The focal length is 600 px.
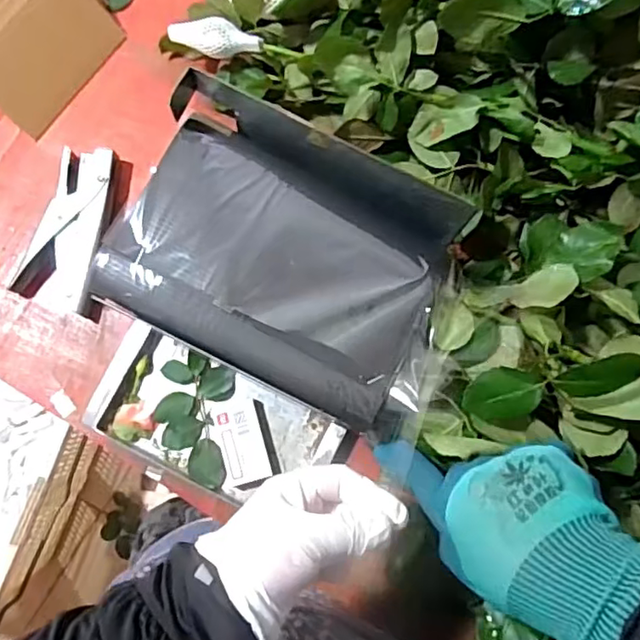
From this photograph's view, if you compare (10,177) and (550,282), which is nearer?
(550,282)

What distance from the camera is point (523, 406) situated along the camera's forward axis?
382mm

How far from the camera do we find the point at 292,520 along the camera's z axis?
32.7 centimetres

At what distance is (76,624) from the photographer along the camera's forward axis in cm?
28.6

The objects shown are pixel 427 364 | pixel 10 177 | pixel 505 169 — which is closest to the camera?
pixel 427 364

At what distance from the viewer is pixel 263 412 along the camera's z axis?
1.712ft

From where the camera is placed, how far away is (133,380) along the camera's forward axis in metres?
0.52

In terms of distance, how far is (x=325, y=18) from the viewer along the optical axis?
1.732ft

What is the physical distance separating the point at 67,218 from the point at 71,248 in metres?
0.03

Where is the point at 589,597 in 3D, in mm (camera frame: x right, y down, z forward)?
(135, 139, 298)

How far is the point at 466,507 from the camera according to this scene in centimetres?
34.3

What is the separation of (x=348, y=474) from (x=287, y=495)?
1.61 inches

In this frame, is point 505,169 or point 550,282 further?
point 505,169

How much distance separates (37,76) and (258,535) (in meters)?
0.48

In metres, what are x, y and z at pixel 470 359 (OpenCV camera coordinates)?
(0.100, 0.027, 0.398)

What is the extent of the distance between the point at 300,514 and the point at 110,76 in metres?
0.47

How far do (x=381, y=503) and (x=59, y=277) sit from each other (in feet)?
1.18

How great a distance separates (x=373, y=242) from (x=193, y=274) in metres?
0.12

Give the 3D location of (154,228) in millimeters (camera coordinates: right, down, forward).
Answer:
(-113, -63, 406)

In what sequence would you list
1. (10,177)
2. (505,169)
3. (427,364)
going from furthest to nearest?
(10,177), (505,169), (427,364)

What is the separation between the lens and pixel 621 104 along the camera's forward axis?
48.3cm

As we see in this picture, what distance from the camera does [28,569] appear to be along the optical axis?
975mm
